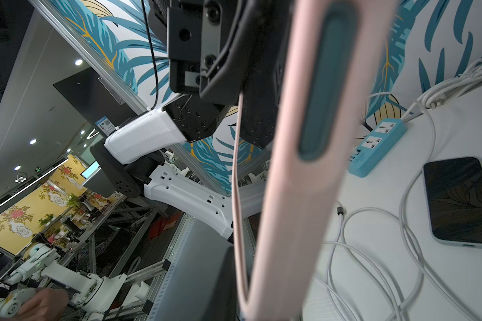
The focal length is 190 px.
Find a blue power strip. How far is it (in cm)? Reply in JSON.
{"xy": [388, 132], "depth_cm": 46.2}
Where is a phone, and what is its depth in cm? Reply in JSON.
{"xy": [464, 217], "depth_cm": 28.8}
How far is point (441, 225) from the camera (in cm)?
29.8
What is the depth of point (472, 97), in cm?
41.4
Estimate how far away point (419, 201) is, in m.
0.35
